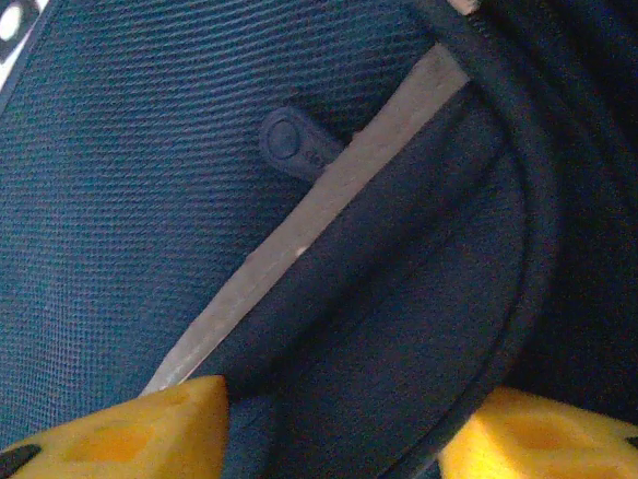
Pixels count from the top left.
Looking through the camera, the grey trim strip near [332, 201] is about 85 mm away.
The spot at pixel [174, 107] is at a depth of 106 mm.
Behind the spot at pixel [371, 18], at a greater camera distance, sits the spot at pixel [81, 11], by 33 mm.
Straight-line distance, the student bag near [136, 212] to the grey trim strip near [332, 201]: 55 mm.
